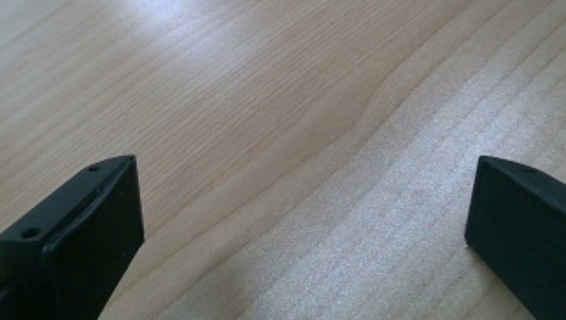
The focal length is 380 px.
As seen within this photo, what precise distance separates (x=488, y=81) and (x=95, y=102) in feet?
0.532

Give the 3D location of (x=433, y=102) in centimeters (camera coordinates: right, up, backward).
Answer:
(4.9, 1.9, -12.6)

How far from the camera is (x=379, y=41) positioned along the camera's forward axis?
14.6 cm

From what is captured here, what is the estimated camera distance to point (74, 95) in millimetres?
181

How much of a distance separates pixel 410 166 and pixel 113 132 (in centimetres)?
12.0

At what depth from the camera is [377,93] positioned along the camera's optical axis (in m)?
0.133

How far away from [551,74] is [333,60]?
0.232 ft

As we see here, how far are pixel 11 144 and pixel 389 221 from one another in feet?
0.570

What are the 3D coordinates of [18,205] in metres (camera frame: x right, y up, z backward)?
(-0.109, -0.019, -0.152)

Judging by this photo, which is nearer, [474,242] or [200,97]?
[474,242]

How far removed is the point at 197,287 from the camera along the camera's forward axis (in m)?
0.114

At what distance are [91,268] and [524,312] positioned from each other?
0.095 meters

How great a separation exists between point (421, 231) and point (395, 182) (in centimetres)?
1.6

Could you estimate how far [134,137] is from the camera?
6.06 inches

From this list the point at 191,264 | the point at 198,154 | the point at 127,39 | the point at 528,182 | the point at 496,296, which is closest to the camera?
the point at 528,182

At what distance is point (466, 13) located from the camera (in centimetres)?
14.2

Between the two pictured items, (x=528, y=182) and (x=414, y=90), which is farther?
(x=414, y=90)

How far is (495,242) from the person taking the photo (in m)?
0.071

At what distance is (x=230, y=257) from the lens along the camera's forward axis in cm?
11.6

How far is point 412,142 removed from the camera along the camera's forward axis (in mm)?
120

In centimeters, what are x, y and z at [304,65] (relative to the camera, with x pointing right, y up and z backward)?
(0.8, 3.8, -15.0)

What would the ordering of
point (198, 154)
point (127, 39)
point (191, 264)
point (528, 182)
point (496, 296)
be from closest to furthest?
1. point (528, 182)
2. point (496, 296)
3. point (191, 264)
4. point (198, 154)
5. point (127, 39)

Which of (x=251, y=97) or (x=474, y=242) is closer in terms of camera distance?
(x=474, y=242)
